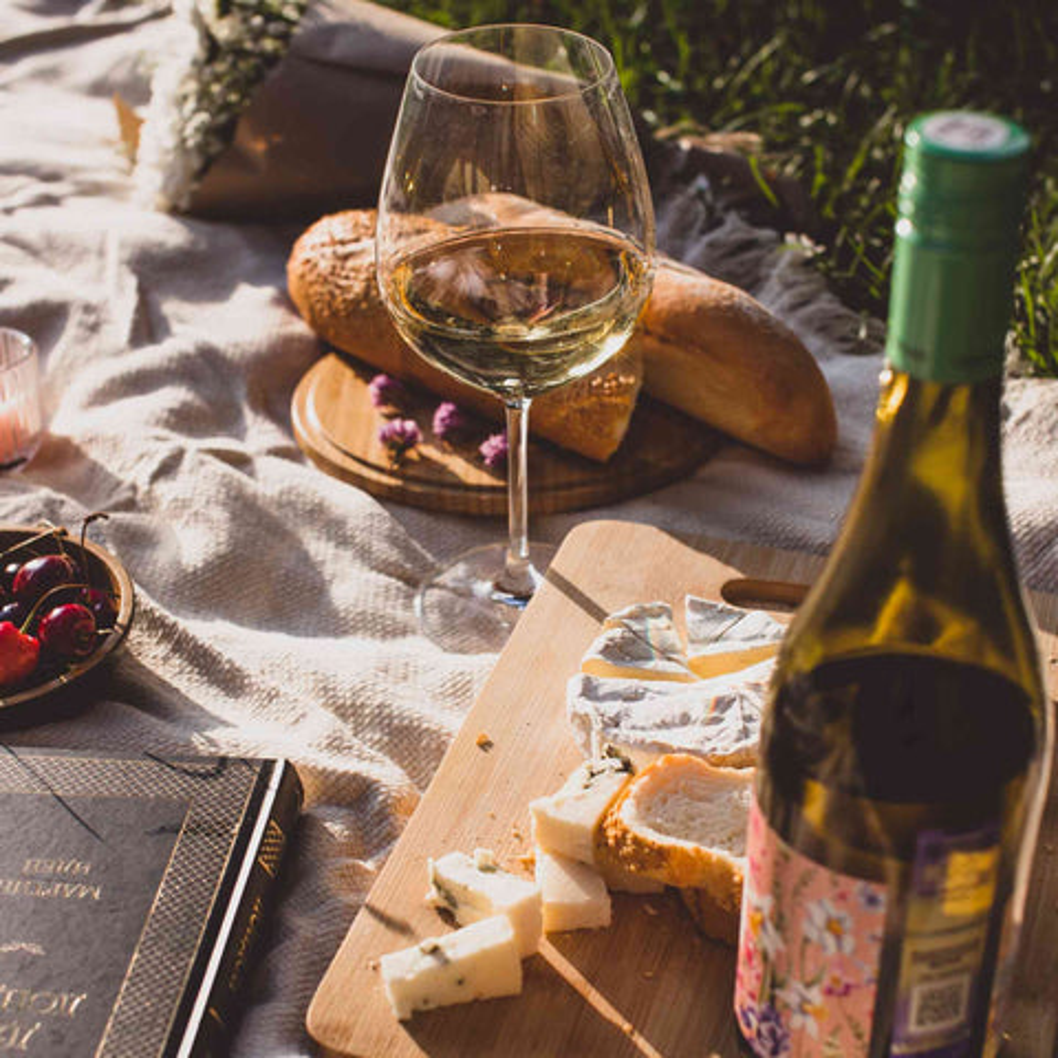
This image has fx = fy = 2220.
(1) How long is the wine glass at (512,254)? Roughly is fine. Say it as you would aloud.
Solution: Twenty-one centimetres.
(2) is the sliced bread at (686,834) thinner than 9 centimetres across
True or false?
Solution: True.
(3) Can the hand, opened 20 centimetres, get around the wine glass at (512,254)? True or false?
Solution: True.
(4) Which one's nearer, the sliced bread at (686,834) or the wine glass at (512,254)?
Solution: The sliced bread.
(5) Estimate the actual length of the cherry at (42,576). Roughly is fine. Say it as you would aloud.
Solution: Two centimetres.
